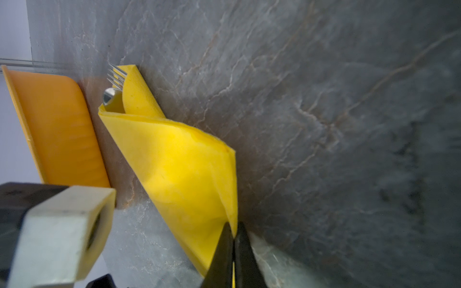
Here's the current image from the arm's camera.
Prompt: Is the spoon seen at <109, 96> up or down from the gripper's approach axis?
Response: It's up.

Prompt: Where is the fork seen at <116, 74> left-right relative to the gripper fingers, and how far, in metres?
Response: 0.113 m to the left, roughly.

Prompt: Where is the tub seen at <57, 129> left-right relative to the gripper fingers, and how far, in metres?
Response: 0.227 m to the left, roughly.

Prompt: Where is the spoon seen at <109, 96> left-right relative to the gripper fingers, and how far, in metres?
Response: 0.117 m to the left, roughly.

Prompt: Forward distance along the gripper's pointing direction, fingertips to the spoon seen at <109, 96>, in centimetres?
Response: 9.6 cm or so.

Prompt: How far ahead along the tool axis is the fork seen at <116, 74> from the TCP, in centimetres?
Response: Roughly 10.9 cm ahead of the tips.

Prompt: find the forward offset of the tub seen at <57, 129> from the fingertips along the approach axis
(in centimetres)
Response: Still 13.4 cm.

